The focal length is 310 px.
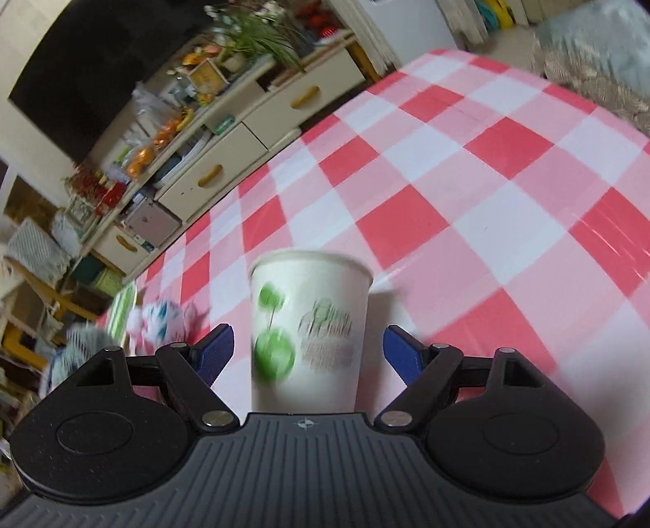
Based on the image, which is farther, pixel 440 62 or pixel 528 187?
pixel 440 62

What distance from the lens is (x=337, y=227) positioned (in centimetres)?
23.4

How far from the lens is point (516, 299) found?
132mm

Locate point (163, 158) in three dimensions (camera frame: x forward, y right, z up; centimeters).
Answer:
(108.4, -66.7, 43.7)

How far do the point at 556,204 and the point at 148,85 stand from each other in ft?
5.052

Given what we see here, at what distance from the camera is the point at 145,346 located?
24.4 centimetres

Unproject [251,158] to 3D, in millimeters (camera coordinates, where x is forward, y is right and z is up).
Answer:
(1199, -305, 443)

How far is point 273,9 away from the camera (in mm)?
868

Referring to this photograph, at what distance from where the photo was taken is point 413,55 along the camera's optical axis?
945mm

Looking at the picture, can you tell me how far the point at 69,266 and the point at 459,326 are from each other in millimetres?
2010

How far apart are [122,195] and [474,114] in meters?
1.417

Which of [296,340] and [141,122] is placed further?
[141,122]

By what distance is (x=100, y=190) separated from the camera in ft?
4.060

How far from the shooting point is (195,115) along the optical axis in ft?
3.522

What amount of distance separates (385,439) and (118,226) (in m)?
1.567

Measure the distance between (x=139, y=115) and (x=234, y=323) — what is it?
4.709 feet

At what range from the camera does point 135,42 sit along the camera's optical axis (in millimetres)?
865

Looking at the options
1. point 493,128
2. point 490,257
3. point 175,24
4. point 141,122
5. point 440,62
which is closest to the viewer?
point 490,257

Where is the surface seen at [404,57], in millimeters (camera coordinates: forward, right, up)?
(964, 319, 802)

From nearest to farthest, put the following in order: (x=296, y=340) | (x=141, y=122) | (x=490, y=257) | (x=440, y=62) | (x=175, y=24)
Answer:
(x=296, y=340)
(x=490, y=257)
(x=440, y=62)
(x=175, y=24)
(x=141, y=122)

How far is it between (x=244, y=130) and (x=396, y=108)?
99.4 cm

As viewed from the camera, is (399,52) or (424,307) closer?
(424,307)

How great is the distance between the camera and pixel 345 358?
0.356ft
